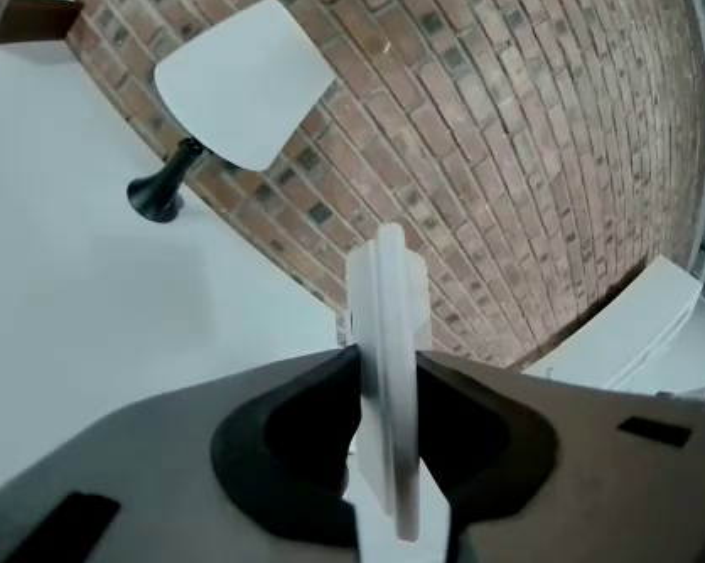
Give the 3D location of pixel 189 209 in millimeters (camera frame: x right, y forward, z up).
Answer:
(-320, 443, 126)

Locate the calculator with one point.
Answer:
[387,353]

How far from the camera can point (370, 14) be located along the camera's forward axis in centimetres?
28.7

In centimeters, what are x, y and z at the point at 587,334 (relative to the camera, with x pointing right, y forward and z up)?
(97.9, 84.4, -28.1)

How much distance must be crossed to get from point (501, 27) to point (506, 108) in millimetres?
174

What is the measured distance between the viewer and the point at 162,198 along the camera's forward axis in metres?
0.35

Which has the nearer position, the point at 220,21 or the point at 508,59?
the point at 220,21

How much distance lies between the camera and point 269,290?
1.761 feet

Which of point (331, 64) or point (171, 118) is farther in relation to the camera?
point (171, 118)

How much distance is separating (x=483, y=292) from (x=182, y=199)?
81.5 cm

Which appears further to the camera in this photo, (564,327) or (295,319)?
(564,327)

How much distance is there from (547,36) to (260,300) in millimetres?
838

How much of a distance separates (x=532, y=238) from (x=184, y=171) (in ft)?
2.76

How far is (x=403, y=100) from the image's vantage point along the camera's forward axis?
0.39m

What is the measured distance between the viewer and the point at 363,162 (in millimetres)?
466

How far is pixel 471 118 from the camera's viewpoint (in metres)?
0.41

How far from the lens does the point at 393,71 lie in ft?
1.17

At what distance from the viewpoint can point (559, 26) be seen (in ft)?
0.87
